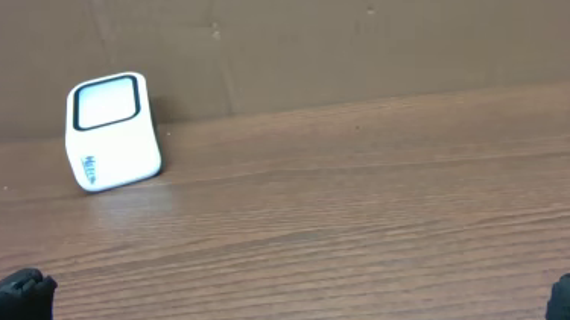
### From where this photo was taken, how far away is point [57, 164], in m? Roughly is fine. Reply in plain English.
The estimated depth of point [57, 164] from the camera is 0.63 m.

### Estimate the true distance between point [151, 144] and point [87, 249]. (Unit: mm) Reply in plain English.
Between point [151, 144] and point [87, 249], the distance is 129 mm.

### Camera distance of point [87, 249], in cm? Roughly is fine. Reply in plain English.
Point [87, 249] is at a depth of 46 cm.

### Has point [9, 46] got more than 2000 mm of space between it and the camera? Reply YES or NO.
NO

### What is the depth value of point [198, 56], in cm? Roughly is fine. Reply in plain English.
From the lens, point [198, 56] is about 63 cm away.

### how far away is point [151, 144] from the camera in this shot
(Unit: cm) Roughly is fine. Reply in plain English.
Point [151, 144] appears at a camera distance of 54 cm.

